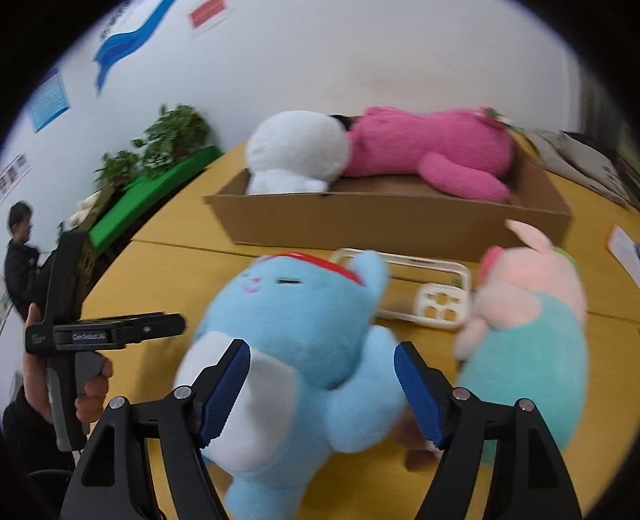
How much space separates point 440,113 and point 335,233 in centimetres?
34.8

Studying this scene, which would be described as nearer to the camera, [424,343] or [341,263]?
[424,343]

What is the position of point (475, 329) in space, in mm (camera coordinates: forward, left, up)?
(126, -94, -33)

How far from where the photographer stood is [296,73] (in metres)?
0.71

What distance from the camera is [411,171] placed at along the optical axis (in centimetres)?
34.1

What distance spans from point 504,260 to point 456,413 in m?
0.12

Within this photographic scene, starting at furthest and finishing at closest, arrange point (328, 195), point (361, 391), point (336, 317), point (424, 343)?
point (328, 195), point (424, 343), point (336, 317), point (361, 391)

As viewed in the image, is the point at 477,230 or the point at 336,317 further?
the point at 477,230

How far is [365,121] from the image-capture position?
1.075 ft

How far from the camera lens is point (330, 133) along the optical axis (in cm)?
28.6

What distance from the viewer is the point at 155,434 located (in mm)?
55

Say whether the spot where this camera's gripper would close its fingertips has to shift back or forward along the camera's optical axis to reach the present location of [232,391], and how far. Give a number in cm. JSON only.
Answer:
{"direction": "back", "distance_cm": 4.3}

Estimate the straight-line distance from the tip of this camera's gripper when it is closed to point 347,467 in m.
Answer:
0.10

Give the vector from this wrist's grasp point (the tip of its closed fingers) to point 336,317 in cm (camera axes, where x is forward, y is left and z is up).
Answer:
(0.6, -0.7, 1.3)

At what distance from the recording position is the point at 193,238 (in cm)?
40.3

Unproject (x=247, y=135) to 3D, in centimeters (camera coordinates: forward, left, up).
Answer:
(102.3, 36.0, 68.4)

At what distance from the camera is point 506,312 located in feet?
0.34

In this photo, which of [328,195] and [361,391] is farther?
[328,195]

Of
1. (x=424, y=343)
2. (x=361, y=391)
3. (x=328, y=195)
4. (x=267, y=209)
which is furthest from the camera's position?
(x=267, y=209)

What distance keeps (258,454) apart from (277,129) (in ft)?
1.11

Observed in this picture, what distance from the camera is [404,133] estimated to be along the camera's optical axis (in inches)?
11.84

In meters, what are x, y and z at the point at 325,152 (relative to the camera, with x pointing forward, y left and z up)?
(0.291, -0.006, 0.160)

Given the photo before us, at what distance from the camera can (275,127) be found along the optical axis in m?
0.28

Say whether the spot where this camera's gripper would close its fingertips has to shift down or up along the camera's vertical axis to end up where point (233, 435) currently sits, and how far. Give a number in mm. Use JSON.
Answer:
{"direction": "down", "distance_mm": 41}

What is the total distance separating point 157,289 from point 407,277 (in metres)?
0.36

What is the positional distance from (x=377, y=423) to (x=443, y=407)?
0.170 feet

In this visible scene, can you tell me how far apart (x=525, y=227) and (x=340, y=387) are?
0.18 meters
